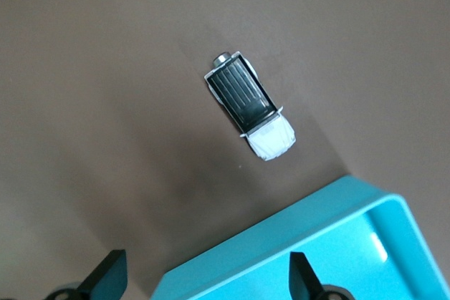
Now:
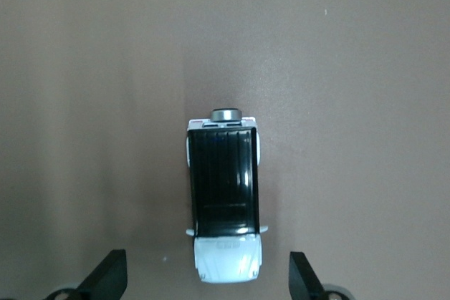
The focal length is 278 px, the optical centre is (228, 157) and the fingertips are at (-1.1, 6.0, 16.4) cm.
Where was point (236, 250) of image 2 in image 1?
[273, 130]
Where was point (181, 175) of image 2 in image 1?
[218, 109]
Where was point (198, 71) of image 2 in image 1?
[191, 46]
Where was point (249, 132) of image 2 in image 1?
[238, 59]
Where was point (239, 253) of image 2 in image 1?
[276, 131]
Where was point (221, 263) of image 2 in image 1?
[270, 143]
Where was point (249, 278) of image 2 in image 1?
[292, 143]
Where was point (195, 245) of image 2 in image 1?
[249, 141]
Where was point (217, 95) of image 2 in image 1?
[210, 53]
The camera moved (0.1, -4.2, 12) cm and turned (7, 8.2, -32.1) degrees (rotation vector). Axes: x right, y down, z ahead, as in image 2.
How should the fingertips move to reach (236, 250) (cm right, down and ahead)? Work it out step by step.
In image 1: (273, 130)
Lens distortion: small
Without the rotation = (273, 130) rotated by (-7, -8.2, 32.1) degrees = (233, 179)
Parallax in y = 179 - 250 = -71 px
Pixels from centre = 179 - 157 = 22 px
Depth = (focal length * move down - pixels from centre * move ahead) / parallax = (278 * (-4.2) - 22 * 12) / (-71) = (-1167.6 - 264) / (-71) = -1431.6 / (-71) = 20.2 cm
Right of the camera = (x - centre x) * depth / focal length = (236 - 228) * 20.2 / 278 = 0.6 cm
Down from the camera = (y - centre y) * depth / focal length = (250 - 157) * 20.2 / 278 = 6.8 cm
Offset = (right, down, depth) - fingertips = (0.6, 6.8, 20.2) - (-1.1, 6.0, 16.4) = (1.7, 0.8, 3.8) cm
Would closing now pinch that exact spot? no
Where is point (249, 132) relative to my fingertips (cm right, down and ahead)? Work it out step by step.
In image 1: (238, 59)
Lens distortion: small
Without the rotation = (238, 59) rotated by (-7, -8.2, 32.1) degrees = (240, 103)
Parallax in y = 103 - 132 = -29 px
Pixels from centre = 103 - 157 = -54 px
Depth = (focal length * move down - pixels from centre * move ahead) / parallax = (278 * (-4.2) - (-54) * 12) / (-29) = (-1167.6 - (-648)) / (-29) = -519.6 / (-29) = 17.9 cm
Right of the camera = (x - centre x) * depth / focal length = (249 - 228) * 17.9 / 278 = 1.4 cm
Down from the camera = (y - centre y) * depth / focal length = (132 - 157) * 17.9 / 278 = -1.6 cm
Offset = (right, down, depth) - fingertips = (1.4, -1.6, 17.9) - (-1.1, 6.0, 16.4) = (2.5, -7.6, 1.5) cm
Would closing now pinch that exact spot? no
